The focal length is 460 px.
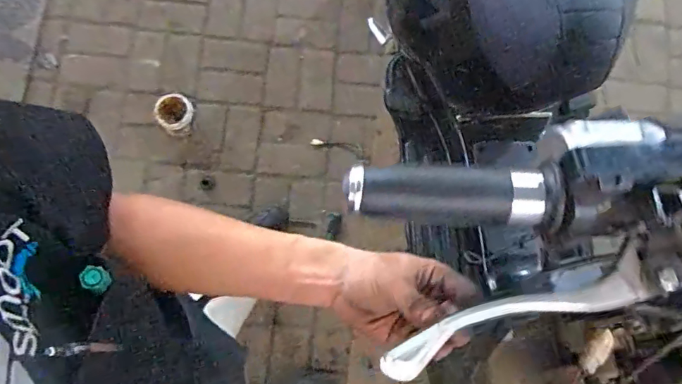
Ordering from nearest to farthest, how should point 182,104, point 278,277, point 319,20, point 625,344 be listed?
point 278,277 → point 625,344 → point 182,104 → point 319,20

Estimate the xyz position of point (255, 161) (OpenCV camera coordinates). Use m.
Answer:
(-0.258, -0.091, 1.390)

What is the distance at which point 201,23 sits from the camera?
1.472 m

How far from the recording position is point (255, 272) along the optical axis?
1.214 ft

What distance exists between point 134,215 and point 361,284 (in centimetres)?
19.1

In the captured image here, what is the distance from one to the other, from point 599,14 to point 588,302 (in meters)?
0.503

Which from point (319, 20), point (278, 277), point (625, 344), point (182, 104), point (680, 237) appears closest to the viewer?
point (680, 237)

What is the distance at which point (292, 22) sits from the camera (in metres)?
1.464

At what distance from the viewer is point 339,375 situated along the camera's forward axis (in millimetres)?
1223

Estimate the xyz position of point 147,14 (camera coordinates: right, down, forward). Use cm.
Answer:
(-60.9, -55.9, 147.0)

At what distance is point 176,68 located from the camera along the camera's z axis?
1.438m

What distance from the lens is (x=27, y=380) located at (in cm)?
22.8

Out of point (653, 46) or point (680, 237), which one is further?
point (653, 46)

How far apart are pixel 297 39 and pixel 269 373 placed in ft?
3.265

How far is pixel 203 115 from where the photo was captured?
4.617 feet

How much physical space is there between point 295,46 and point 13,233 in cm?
128.8

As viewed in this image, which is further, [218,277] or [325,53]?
[325,53]

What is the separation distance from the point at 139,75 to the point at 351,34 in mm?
667

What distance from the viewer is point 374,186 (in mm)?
265

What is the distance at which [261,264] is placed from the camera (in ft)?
1.202

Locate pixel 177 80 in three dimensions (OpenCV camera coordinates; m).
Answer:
(-0.501, -0.341, 1.424)

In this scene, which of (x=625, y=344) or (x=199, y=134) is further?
(x=199, y=134)

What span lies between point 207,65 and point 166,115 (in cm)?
22.4
